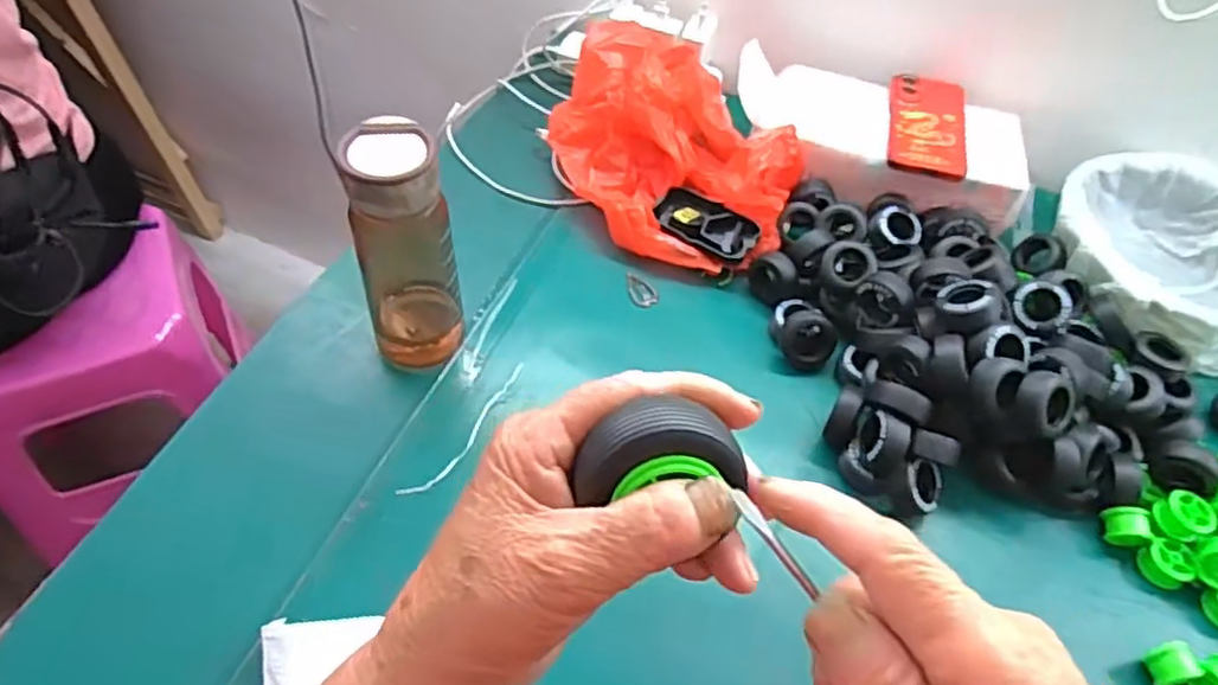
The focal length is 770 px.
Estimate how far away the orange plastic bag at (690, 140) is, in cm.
79.4
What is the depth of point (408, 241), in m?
0.571
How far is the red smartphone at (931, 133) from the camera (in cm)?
80.0
